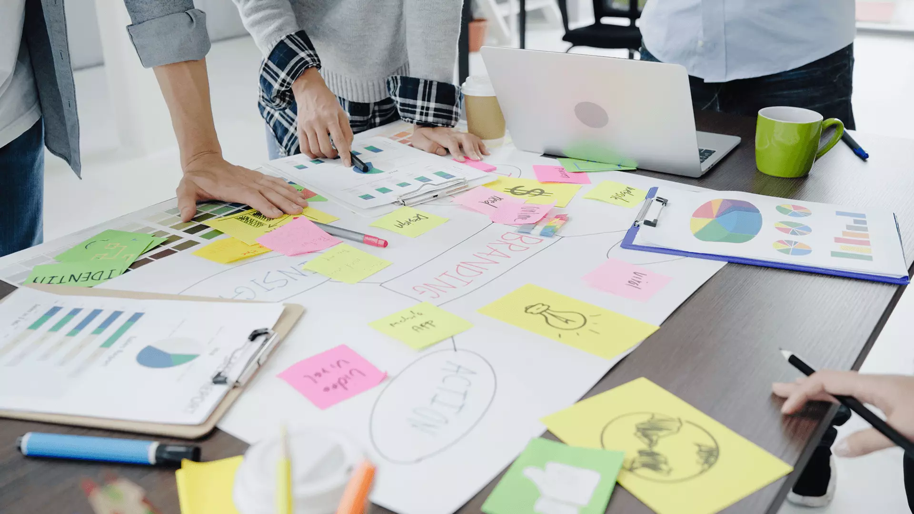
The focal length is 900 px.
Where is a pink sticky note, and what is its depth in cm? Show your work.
Pixel: (332, 376)
Edge pixels: (279, 377), (386, 373)
Span in pixels = sqrt((386 - 279)^2 + (377 - 373)^2) = 107 px
True span: about 8.9 cm
Distance from the camera = focal length * true span / span in pixels = 900 * 8.9 / 107 = 74.9 cm
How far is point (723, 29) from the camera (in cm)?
141.7
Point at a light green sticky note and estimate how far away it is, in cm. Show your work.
Pixel: (422, 325)
Edge pixels: (368, 326), (471, 324)
Span in pixels = sqrt((471 - 368)^2 + (326 - 324)^2) = 103 px
True span: about 9.4 cm
Distance from the camera = focal length * true span / span in pixels = 900 * 9.4 / 103 = 82.1 cm
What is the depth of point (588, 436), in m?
0.688
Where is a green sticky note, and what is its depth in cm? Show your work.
Pixel: (78, 272)
Edge pixels: (25, 279), (126, 268)
Span in pixels = sqrt((126 - 25)^2 + (279 - 268)^2) = 102 px
True span: about 10.3 cm
Distance from the camera = focal length * true span / span in pixels = 900 * 10.3 / 102 = 90.9 cm
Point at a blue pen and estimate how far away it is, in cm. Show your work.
Pixel: (105, 448)
Edge pixels: (15, 443), (198, 455)
Span in pixels = sqrt((198 - 15)^2 + (455 - 443)^2) = 183 px
True span: about 13.6 cm
Distance from the camera = focal length * true span / span in pixels = 900 * 13.6 / 183 = 66.9 cm
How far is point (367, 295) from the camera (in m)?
0.878
